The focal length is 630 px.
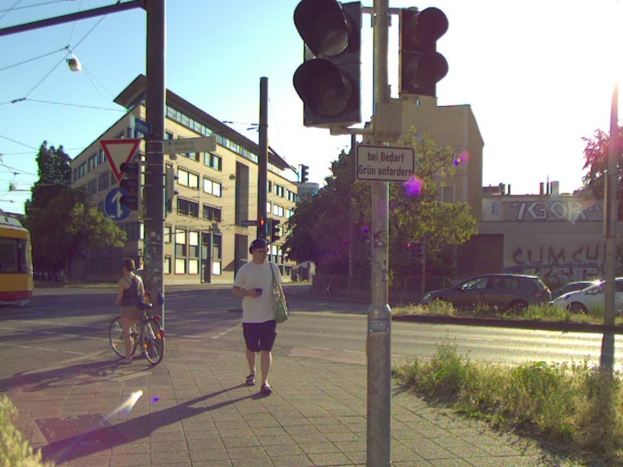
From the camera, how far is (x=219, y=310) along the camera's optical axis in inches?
746

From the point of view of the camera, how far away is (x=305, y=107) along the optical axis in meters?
4.18

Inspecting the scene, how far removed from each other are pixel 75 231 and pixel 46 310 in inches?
1815

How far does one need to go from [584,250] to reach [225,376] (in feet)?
127

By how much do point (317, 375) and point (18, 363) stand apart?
451cm

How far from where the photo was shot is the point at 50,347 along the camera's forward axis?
10745 millimetres

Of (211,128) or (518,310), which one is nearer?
(211,128)

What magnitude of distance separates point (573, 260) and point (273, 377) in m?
38.2

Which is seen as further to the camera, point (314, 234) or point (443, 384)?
point (314, 234)

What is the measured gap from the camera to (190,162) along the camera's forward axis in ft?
263

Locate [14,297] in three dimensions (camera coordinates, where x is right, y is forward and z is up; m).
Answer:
(-12.49, 26.16, -2.59)

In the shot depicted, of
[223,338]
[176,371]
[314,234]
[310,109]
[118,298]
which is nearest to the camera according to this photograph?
[310,109]

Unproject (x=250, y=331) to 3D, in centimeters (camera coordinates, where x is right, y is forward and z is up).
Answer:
(-76, 783, -119)

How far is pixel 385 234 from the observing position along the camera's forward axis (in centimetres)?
3811

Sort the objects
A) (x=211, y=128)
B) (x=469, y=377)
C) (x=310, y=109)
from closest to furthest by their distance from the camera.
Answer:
(x=310, y=109) < (x=469, y=377) < (x=211, y=128)

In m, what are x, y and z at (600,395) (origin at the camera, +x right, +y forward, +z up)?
(2.90, 6.28, -1.57)

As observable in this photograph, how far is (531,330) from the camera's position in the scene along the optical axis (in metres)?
14.3

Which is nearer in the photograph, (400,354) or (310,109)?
(310,109)

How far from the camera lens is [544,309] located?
1695 centimetres

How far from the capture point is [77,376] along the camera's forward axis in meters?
8.07

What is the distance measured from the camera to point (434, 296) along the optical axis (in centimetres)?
1843

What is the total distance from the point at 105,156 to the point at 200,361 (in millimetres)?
4059

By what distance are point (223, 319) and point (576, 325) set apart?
347 inches
